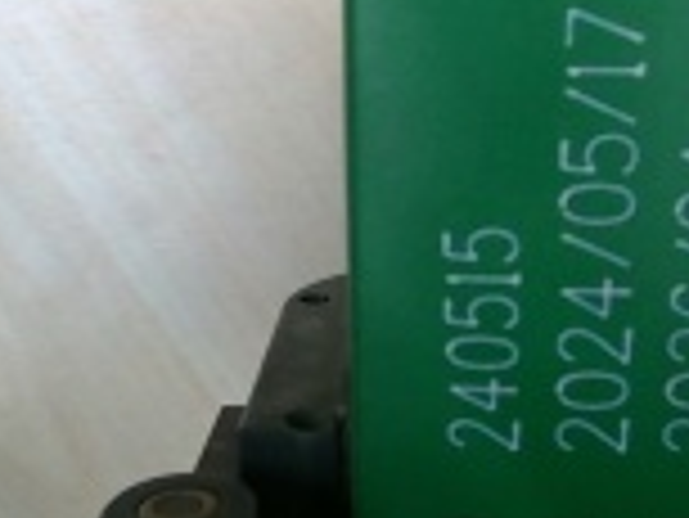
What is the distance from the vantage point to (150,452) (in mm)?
265

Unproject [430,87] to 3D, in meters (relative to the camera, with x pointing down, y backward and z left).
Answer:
(-0.011, -0.061, -0.005)

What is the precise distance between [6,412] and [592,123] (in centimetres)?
23.3

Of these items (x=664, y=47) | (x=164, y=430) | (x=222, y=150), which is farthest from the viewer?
(x=164, y=430)

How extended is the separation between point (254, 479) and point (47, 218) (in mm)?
184

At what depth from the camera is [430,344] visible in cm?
6.5

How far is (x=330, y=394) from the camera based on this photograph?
8.5 centimetres

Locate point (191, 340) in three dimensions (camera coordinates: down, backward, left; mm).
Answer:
(21, -257, 39)

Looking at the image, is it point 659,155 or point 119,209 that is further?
point 119,209

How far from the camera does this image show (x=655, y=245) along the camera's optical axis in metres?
0.062

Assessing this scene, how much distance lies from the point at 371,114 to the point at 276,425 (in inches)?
1.16

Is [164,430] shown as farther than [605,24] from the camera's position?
Yes

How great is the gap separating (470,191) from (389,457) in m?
0.020

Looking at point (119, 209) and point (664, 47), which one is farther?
point (119, 209)

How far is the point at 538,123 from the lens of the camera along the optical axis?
0.060 metres

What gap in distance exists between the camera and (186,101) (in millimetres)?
240

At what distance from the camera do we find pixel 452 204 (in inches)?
2.46

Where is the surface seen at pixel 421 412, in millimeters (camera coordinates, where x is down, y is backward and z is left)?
(11, -67, -5)

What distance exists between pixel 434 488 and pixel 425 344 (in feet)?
0.035

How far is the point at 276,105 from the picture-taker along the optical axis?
0.240 m

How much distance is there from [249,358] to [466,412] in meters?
0.195

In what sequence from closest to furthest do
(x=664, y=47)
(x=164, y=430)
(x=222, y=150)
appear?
(x=664, y=47), (x=222, y=150), (x=164, y=430)

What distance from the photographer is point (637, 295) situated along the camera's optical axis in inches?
2.47
